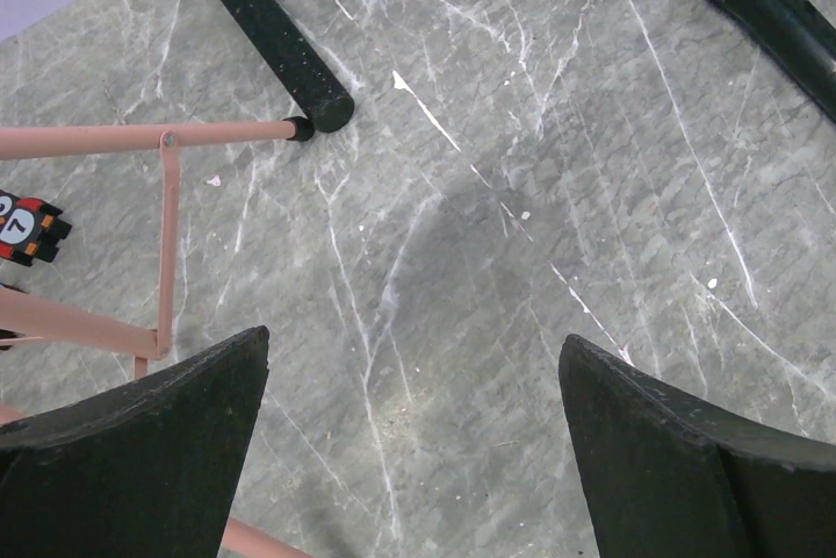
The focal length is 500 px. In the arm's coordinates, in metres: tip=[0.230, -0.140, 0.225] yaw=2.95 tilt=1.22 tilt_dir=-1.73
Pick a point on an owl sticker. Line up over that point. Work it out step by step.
Owl sticker: pixel (19, 227)
Going straight down, the gripper lands at: (450, 405)
Gap right in the image ≈ -0.351 m
Gap up in the image ≈ 0.137 m
Image right, in the arm's axes = (cos(yaw), sin(yaw)) = (cos(2.95), sin(2.95)) = (-0.982, 0.190)
Image up, in the arm's axes = (-sin(yaw), cos(yaw)) = (-0.190, -0.982)
Move = gap right × image right + gap up × image up = -0.351 × (-0.982, 0.190) + 0.137 × (-0.190, -0.982) = (0.319, -0.201) m
Goal = tip + move = (0.230, -0.140) + (0.319, -0.201) = (0.549, -0.341) m
Distance to move = √(0.319² + (-0.201)²) = 0.377 m
Lined up to begin with (within 0.02 m)? 0.377 ≥ 0.02, so no
